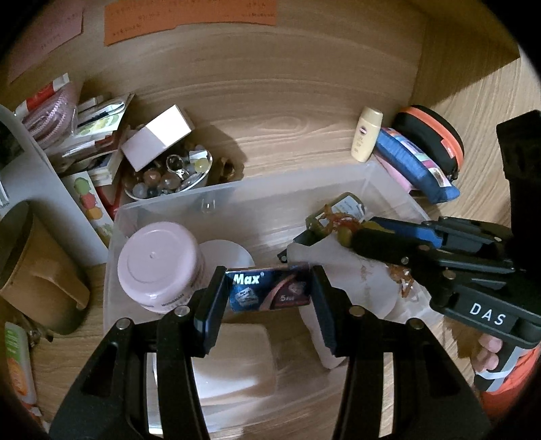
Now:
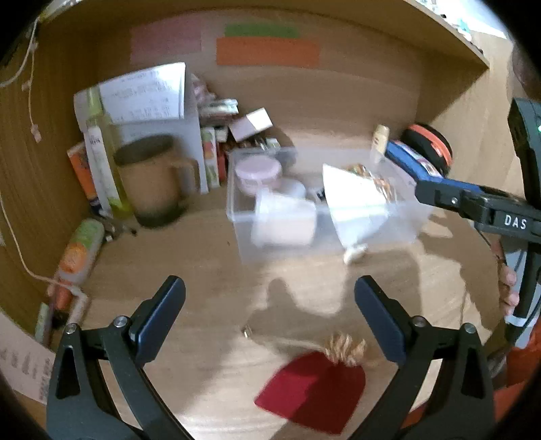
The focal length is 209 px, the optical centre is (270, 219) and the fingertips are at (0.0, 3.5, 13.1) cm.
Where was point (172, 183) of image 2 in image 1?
[52, 291]
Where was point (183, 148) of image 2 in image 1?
[56, 215]
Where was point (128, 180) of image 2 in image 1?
[7, 300]
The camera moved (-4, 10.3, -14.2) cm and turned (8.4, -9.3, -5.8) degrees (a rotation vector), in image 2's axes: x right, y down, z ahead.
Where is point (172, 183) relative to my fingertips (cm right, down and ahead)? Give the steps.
In image 1: (52, 291)
Lens distortion: too large to triangulate
Depth: about 24.7 cm
Right of the camera: about -12.8 cm
Down from the camera: about -4.7 cm
Offset = (right, down, depth) - fingertips = (-12.8, -4.7, 24.7) - (0.0, 3.5, 13.1) = (-12.8, -8.2, 11.6) cm
Would the fingertips close on that exact spot? no
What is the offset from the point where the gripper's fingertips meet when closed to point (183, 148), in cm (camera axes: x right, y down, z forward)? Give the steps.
In image 1: (56, 215)
Lens distortion: noticeable, but triangulation still works here
Corrected for the turn = (56, 215) rotated by (-8.4, 9.3, 5.8) degrees = (116, 227)
Disparity in y = 227 - 148 = 79 px
Pixels from centre = 227 - 219 = 8 px
Depth = (focal length * move down - pixels from centre * move ahead) / disparity = (209 * 10.3 - 8 * (-14.2)) / 79 = (2152.7 - (-113.6)) / 79 = 2266.3 / 79 = 28.7 cm
Right of the camera: about -13.4 cm
Down from the camera: about -10.7 cm
Offset = (right, down, depth) - fingertips = (-13.4, -10.7, 28.7) - (0.0, 3.5, 13.1) = (-13.4, -14.2, 15.6) cm
Would the fingertips close on that exact spot? no
